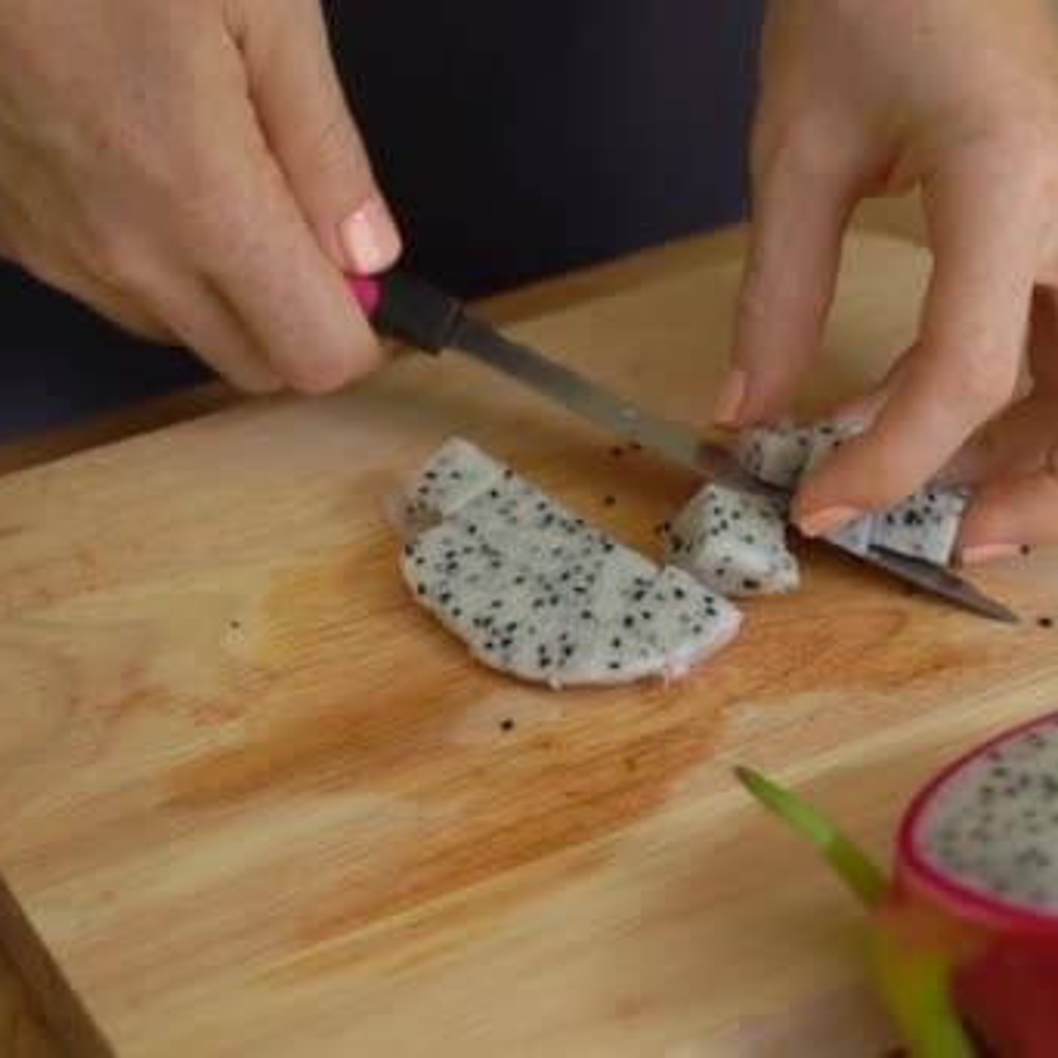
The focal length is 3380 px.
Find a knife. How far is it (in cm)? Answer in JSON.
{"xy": [610, 409], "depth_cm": 66.0}
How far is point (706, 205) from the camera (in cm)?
81.1
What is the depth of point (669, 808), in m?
0.587
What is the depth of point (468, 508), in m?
0.644
